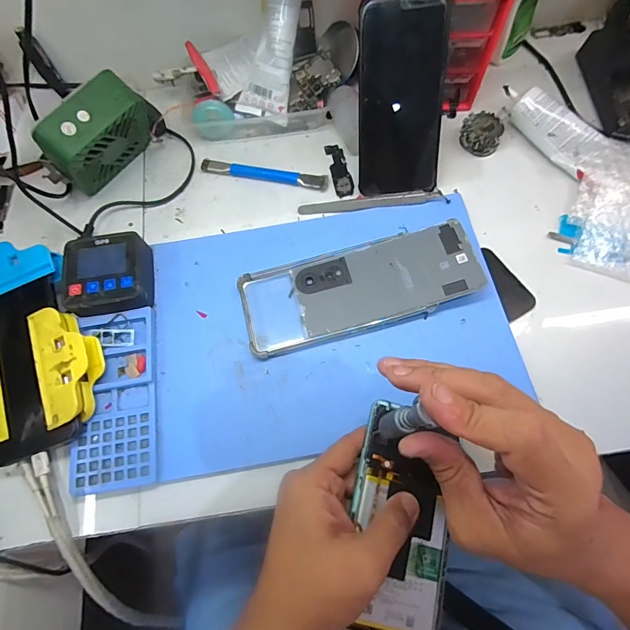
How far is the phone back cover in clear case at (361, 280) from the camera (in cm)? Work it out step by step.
Edge pixels: (244, 320), (477, 257)
Physical span across the line of sight: about 21.8 cm
Span in the image = sqrt((477 - 244)^2 + (320 - 257)^2) = 241 px
Focal length: about 400 px
Distance from the camera = focal length * physical span / span in the image = 400 * 21.8 / 241 = 36.2 cm
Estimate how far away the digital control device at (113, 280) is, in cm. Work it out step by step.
Edge pixels: (62, 274), (154, 274)
Physical span across the line of sight: about 8.5 cm
Span in the image = 154 - 62 = 92 px
Distance from the camera = focal length * physical span / span in the image = 400 * 8.5 / 92 = 37.0 cm
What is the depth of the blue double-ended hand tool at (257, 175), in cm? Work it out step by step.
Edge pixels: (200, 166), (328, 183)
Physical span across the line of sight: about 13.9 cm
Span in the image = sqrt((328 - 200)^2 + (183 - 166)^2) = 129 px
Distance from the camera = focal length * physical span / span in the image = 400 * 13.9 / 129 = 43.1 cm
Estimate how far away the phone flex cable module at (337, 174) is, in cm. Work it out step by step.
Edge pixels: (332, 145), (347, 196)
Physical span across the line of sight: about 5.8 cm
Span in the image = sqrt((347 - 332)^2 + (196 - 145)^2) = 53 px
Distance from the camera = focal length * physical span / span in the image = 400 * 5.8 / 53 = 43.8 cm
